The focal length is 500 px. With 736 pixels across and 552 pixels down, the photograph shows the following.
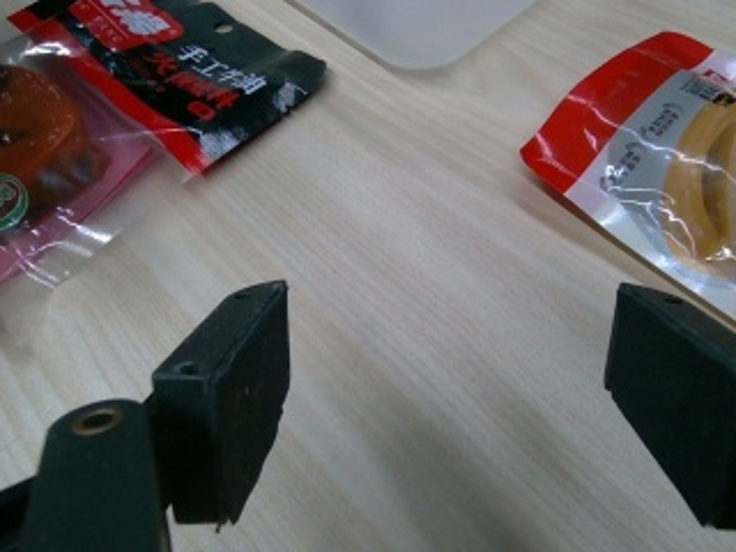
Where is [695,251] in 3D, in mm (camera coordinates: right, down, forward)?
(93, -7, 135)

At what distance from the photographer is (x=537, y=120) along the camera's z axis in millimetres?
173

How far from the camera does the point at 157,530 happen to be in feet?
0.15

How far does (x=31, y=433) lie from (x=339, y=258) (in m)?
0.10

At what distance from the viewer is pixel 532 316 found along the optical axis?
0.14 meters

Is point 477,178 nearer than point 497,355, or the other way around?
point 497,355

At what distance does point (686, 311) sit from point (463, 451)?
6.7cm

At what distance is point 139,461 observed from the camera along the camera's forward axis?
5.7 cm

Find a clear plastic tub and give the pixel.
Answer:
(419, 24)

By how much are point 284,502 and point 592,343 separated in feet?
0.30

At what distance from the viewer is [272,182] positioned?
0.17m

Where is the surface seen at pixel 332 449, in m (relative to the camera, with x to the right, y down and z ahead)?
(-0.009, 0.044, 0.128)

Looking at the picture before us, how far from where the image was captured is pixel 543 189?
0.523 ft

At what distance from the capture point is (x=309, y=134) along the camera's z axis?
180 millimetres

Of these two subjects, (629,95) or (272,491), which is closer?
(272,491)

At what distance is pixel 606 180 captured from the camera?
0.474 feet

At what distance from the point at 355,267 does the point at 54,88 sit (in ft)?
0.43

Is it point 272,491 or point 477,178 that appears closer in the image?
point 272,491
